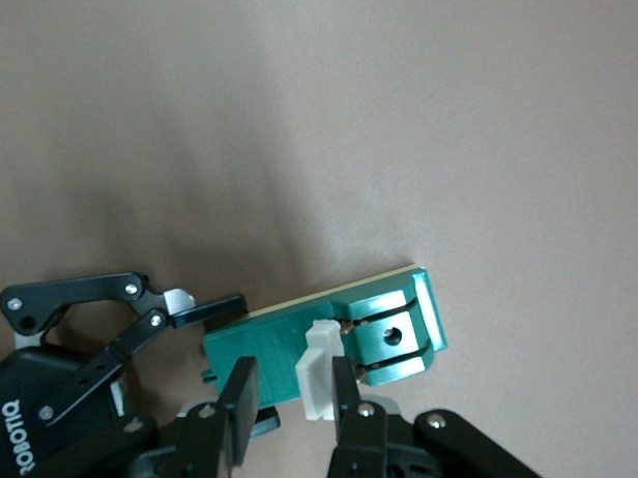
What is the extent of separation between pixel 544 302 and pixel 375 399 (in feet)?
0.376

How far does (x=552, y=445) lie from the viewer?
0.770ft

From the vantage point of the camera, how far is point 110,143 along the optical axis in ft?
0.734

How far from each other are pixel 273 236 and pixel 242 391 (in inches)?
4.18

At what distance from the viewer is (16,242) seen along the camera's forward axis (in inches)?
8.77

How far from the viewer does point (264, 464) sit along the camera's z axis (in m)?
0.229

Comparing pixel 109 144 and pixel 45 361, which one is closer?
pixel 45 361

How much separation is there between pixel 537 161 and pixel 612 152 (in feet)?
0.151

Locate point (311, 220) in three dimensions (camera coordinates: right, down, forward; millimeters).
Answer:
(-4, -10, 228)

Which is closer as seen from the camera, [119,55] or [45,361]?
[45,361]

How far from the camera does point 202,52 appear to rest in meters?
0.225

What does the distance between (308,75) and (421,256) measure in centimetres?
12.2

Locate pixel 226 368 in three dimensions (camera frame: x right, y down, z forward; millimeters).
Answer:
(-46, 65, 199)

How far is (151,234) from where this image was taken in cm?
22.5

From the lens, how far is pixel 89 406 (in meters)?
0.180

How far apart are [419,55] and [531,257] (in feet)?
0.439

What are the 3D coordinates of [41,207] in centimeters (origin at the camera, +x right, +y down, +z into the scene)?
(-15.6, -1.8, 22.3)

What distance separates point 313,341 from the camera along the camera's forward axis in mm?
171

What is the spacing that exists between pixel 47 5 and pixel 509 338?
0.324 metres

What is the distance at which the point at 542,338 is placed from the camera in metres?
0.234

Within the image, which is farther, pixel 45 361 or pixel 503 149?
pixel 503 149
